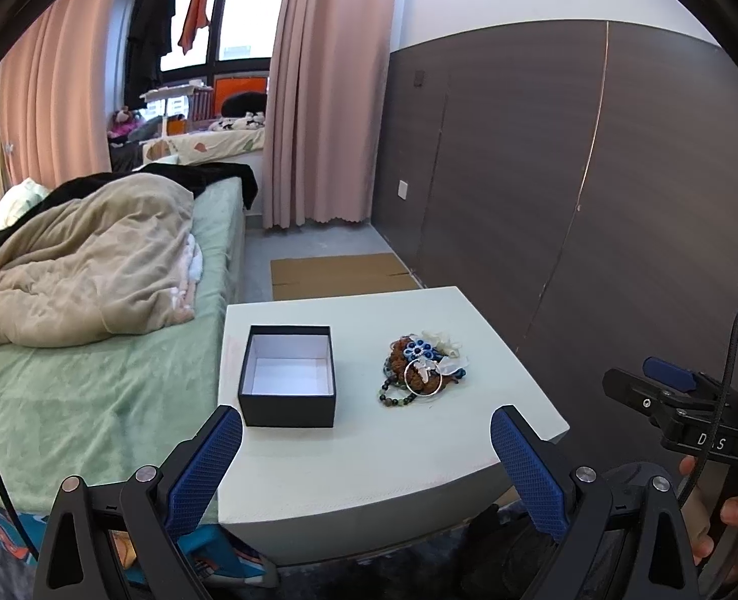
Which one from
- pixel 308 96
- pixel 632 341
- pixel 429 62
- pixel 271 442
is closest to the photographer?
pixel 271 442

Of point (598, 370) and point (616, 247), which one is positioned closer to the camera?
point (616, 247)

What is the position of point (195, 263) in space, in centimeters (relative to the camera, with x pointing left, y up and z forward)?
(37.5, 8.5, 59.9)

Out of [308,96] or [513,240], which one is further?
[308,96]

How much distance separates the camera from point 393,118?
1.57 metres

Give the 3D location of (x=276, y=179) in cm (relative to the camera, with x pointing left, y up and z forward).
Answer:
(52.0, 69.1, 162.1)

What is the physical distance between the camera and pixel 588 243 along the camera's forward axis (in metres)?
0.61

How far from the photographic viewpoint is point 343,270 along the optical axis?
153.4 cm

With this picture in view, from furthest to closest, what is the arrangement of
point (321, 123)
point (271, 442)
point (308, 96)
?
point (321, 123), point (308, 96), point (271, 442)

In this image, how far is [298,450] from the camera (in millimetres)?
302

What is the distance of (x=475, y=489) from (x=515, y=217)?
2.560 ft

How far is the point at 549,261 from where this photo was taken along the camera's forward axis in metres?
0.75

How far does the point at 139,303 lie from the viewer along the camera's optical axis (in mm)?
403

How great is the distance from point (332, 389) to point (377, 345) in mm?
158

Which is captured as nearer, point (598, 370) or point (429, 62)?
point (598, 370)

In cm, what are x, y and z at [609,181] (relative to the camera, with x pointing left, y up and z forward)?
(-55.6, 28.4, 52.3)

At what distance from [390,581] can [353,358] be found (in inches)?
20.18

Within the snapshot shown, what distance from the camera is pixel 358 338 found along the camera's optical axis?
47.1 centimetres

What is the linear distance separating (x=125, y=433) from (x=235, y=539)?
0.20 meters

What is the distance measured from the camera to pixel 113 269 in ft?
1.42

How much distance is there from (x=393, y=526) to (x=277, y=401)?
265 millimetres

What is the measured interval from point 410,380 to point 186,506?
345 millimetres

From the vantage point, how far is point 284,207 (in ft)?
5.65
